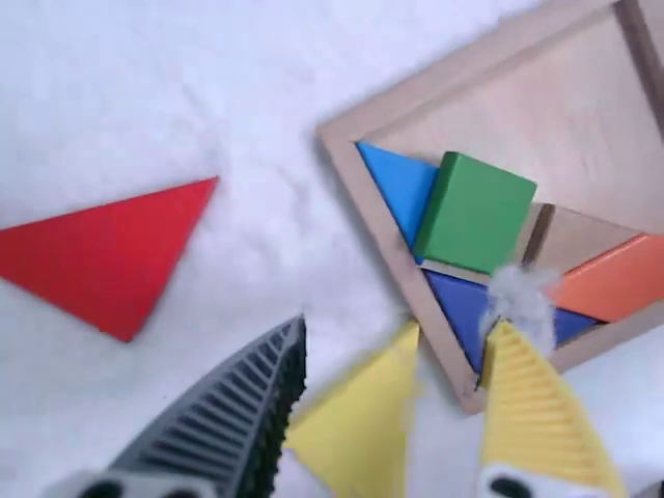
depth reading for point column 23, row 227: 16 centimeters
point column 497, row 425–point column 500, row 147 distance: 10 centimeters
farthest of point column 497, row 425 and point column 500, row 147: point column 500, row 147
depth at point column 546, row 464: 8 centimeters
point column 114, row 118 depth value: 16 centimeters
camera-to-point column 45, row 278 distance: 16 centimeters
